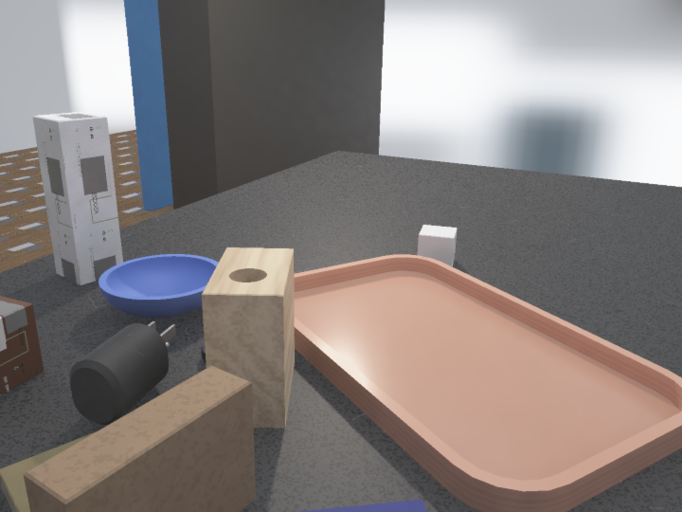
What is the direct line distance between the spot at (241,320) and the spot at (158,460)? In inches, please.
3.5 inches.
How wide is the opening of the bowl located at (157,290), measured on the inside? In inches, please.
2.9 inches.
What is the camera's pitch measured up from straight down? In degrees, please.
70 degrees.
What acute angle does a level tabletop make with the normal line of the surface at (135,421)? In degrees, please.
90 degrees.
